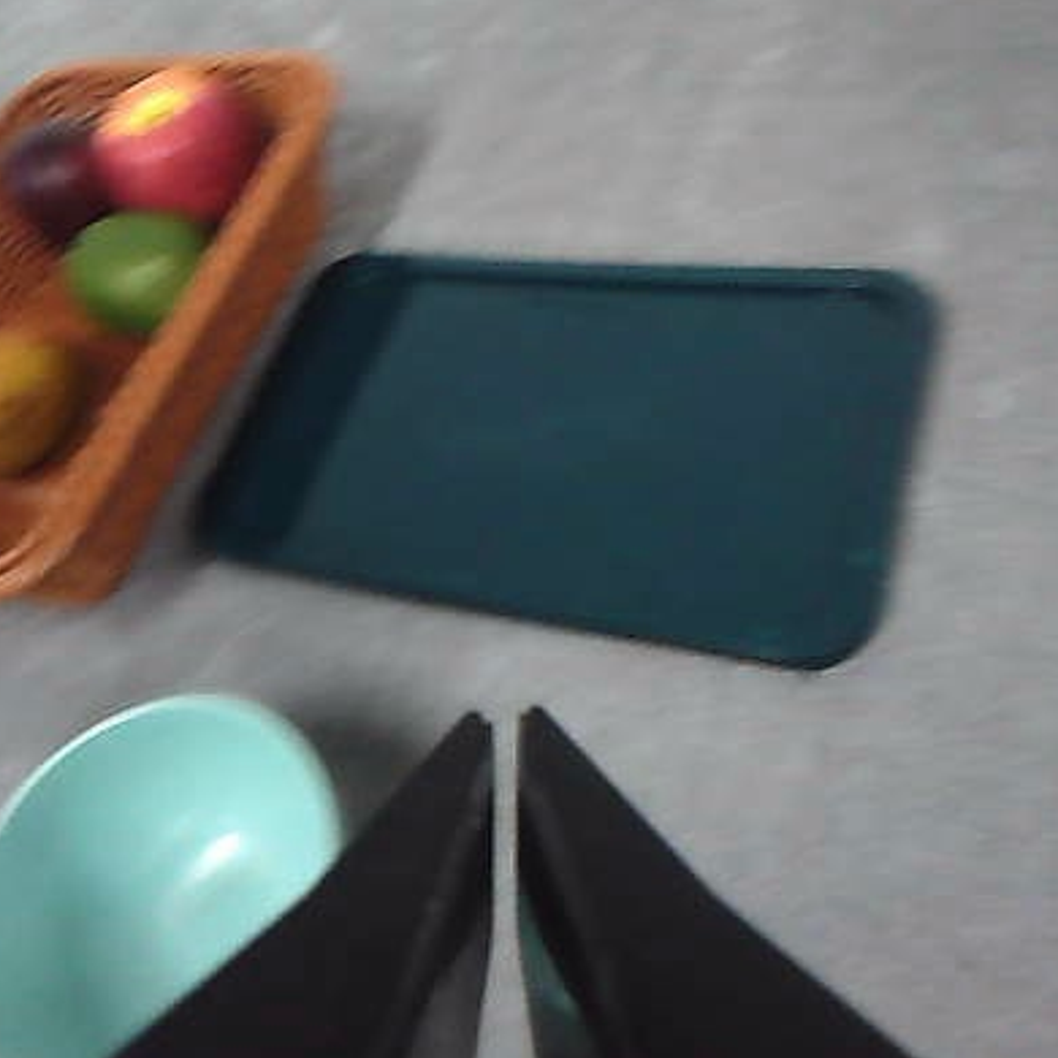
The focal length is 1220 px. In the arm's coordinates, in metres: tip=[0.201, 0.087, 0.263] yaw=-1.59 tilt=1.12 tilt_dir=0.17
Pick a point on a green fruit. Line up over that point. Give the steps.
Green fruit: pixel (131, 264)
Where the gripper would land: below the picture
Gap right in the picture ≈ -0.225 m
Gap up in the picture ≈ 0.337 m
Picture right, in the arm's axes = (cos(yaw), sin(yaw)) = (cos(-1.59), sin(-1.59)) = (-0.019, -1.000)
Picture up, in the arm's axes = (-sin(yaw), cos(yaw)) = (1.000, -0.019)
Move = gap right * picture right + gap up * picture up = -0.225 * (-0.019, -1.000) + 0.337 * (1.000, -0.019) = (0.341, 0.219) m
New position = tip + move = (0.201, 0.087) + (0.341, 0.219) = (0.542, 0.306) m
Length of the move = sqrt(0.341^2 + 0.219^2) = 0.405 m
Lined up before moving (within 0.02 m)? 0.405 >= 0.02, so no
